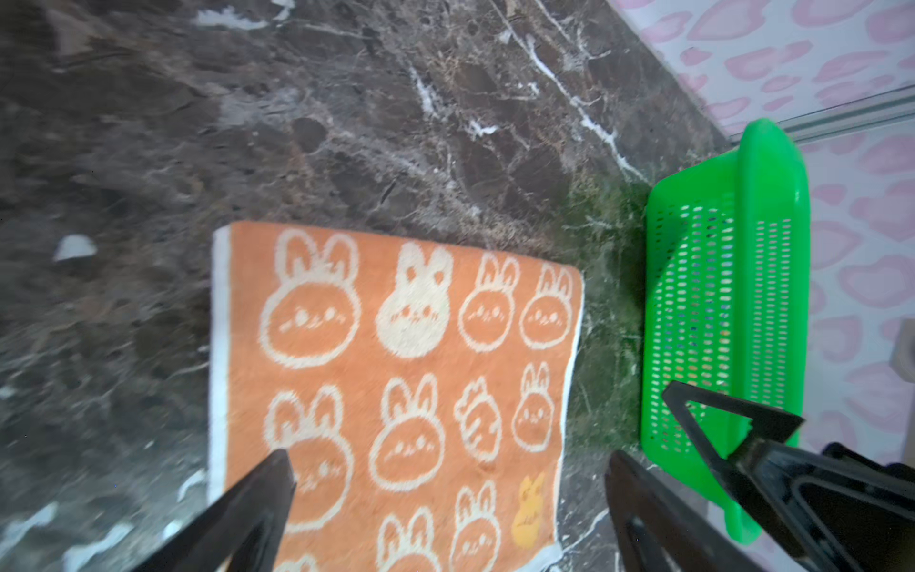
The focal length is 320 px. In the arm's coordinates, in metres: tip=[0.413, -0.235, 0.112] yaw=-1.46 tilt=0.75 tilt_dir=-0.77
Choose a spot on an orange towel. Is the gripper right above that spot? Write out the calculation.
Orange towel: at (392, 350)
Where the gripper would land: (337, 385)
Offset right in the picture ≈ 0.033 m
Offset up in the picture ≈ 0.013 m
Picture right, in the arm's axes = (cos(yaw), sin(yaw)) = (cos(-1.46), sin(-1.46)) = (0.111, -0.994)
Picture up, in the arm's axes = (-sin(yaw), cos(yaw)) = (0.994, 0.111)
Move = offset right · picture right + offset up · picture up = 0.033 · (0.111, -0.994) + 0.013 · (0.994, 0.111) = (0.017, -0.031) m
New position = tip + move = (0.413, -0.235) + (0.017, -0.031) = (0.430, -0.266) m
Length of the move = √(0.017² + (-0.031)²) = 0.035 m
Lined up (within 0.02 m)? 0.035 ≥ 0.02, so no
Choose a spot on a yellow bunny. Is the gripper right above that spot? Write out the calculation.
Yellow bunny: at (525, 527)
Where the gripper would land: (337, 385)
Offset right in the picture ≈ 0.150 m
Offset up in the picture ≈ -0.134 m
Picture right, in the arm's axes = (cos(yaw), sin(yaw)) = (cos(-1.46), sin(-1.46)) = (0.111, -0.994)
Picture up, in the arm's axes = (-sin(yaw), cos(yaw)) = (0.994, 0.111)
Move = offset right · picture right + offset up · picture up = 0.150 · (0.111, -0.994) + (-0.134) · (0.994, 0.111) = (-0.117, -0.164) m
New position = tip + move = (0.413, -0.235) + (-0.117, -0.164) = (0.296, -0.399) m
Length of the move = √((-0.117)² + (-0.164)²) = 0.201 m
Lined up (within 0.02 m)? 0.201 ≥ 0.02, so no
